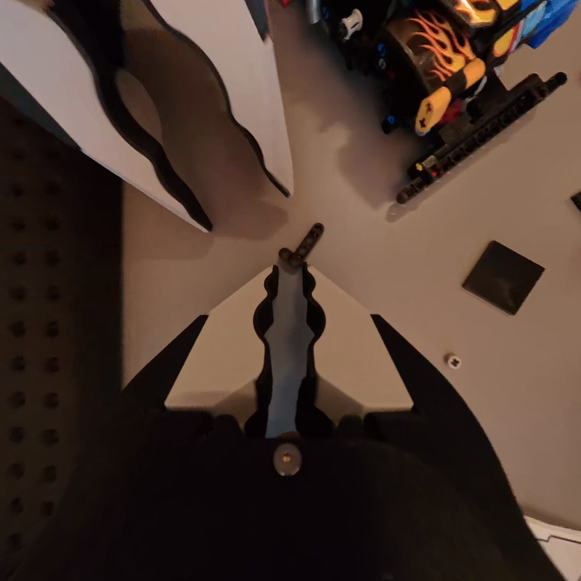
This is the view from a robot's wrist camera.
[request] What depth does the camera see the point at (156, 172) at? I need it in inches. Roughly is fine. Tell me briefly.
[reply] Seen from the camera, the point at (156, 172) lies at a depth of 4 in.
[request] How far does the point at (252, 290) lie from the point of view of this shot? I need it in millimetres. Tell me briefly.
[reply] Looking through the camera, the point at (252, 290) is about 108 mm away.
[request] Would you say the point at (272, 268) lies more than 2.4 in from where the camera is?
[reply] Yes
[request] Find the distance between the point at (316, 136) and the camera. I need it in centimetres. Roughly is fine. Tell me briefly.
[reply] Measured from the camera, the point at (316, 136) is 16 cm away.
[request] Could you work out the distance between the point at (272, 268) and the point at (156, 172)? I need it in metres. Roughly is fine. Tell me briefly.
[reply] As the crow flies, the point at (272, 268) to the point at (156, 172) is 0.07 m.
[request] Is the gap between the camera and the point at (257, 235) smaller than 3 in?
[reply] No
